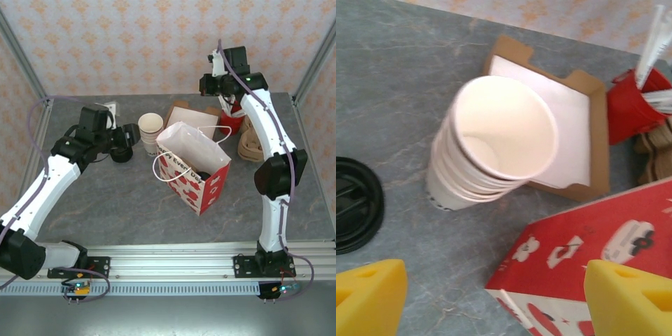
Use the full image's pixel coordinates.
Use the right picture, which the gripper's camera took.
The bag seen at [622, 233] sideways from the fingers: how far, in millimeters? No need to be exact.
Looks like 93 mm to the right.

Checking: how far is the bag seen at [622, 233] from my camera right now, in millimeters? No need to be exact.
Maybe 201 mm.

